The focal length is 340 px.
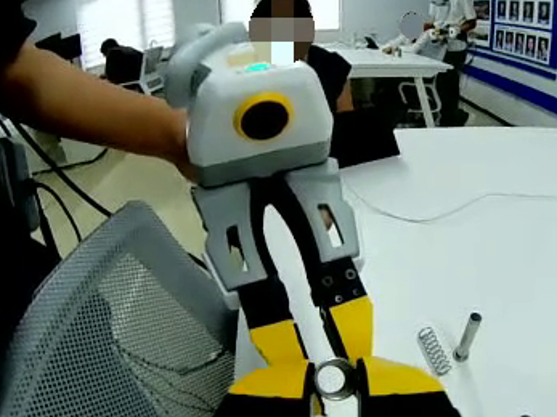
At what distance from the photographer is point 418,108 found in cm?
223.5

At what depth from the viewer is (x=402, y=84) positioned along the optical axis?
7.076 feet

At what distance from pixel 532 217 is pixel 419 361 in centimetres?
33.6

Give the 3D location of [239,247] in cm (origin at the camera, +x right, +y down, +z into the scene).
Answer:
(-2.0, 2.0, 17.4)

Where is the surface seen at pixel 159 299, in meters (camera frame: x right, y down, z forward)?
(-0.118, 0.087, 0.308)

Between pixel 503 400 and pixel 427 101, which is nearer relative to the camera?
pixel 503 400

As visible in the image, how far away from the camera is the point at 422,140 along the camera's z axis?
741 millimetres

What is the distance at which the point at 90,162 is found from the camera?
3.218m

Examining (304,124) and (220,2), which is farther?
(220,2)

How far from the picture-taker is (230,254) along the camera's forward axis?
0.169 m

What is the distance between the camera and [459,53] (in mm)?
2103

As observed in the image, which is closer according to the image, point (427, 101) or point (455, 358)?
point (455, 358)

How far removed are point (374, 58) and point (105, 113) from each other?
2364mm

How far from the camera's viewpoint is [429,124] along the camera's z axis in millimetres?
2103

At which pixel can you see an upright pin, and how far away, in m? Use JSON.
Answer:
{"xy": [467, 336], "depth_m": 0.245}

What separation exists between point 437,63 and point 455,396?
2.317 meters

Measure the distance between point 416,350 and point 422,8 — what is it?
16.025 feet

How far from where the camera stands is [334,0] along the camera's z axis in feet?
12.725
